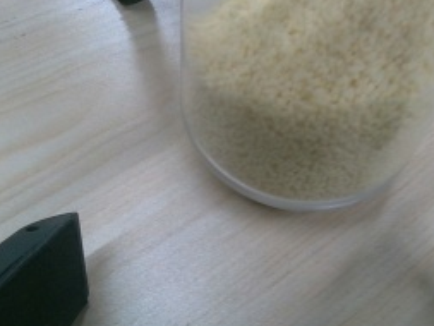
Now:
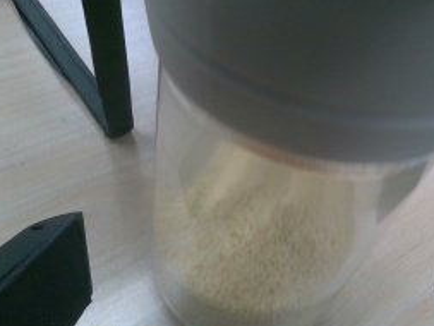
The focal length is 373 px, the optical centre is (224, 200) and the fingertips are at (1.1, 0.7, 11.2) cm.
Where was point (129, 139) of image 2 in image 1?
[146, 5]
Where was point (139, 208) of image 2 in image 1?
[164, 74]
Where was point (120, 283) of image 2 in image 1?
[146, 153]
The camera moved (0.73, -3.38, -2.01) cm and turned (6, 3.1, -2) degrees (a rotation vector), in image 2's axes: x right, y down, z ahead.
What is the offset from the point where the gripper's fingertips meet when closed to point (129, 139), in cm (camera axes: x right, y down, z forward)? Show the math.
In image 1: (146, 5)
Lens distortion: small
Without the rotation = (146, 5) rotated by (-6, -3.1, 2) degrees = (135, 48)
Shift in y = 48 - 139 = -91 px
Pixels from centre = 48 - 200 = -152 px
Depth = (focal length · move down - pixels from centre · move ahead) / shift = (373 · (-3.38) - (-152) · (-2.01)) / (-91) = (-1260.74 - 305.52) / (-91) = -1566.26 / (-91) = 17.2 cm
Right of the camera = (x - centre x) · depth / focal length = (129 - 224) · 17.2 / 373 = -4.4 cm
Down from the camera = (y - centre y) · depth / focal length = (139 - 200) · 17.2 / 373 = -2.8 cm
From the fingertips = (right, down, depth) - fingertips = (-4.4, -2.8, 17.2) - (1.1, 0.7, 11.2) = (-5.5, -3.5, 6.0) cm
Between the fingers? no
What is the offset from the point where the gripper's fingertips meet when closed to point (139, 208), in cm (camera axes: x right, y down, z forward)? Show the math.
In image 1: (164, 74)
Lens distortion: small
Without the rotation = (164, 74) rotated by (-6, -3.1, 2) degrees = (149, 113)
Shift in y = 113 - 208 = -95 px
Pixels from centre = 113 - 200 = -87 px
Depth = (focal length · move down - pixels from centre · move ahead) / shift = (373 · (-3.38) - (-87) · (-2.01)) / (-95) = (-1260.74 - 174.87) / (-95) = -1435.61 / (-95) = 15.1 cm
Right of the camera = (x - centre x) · depth / focal length = (139 - 224) · 15.1 / 373 = -3.4 cm
Down from the camera = (y - centre y) · depth / focal length = (208 - 200) · 15.1 / 373 = 0.3 cm
From the fingertips = (right, down, depth) - fingertips = (-3.4, 0.3, 15.1) - (1.1, 0.7, 11.2) = (-4.5, -0.4, 3.9) cm
Between the fingers? no
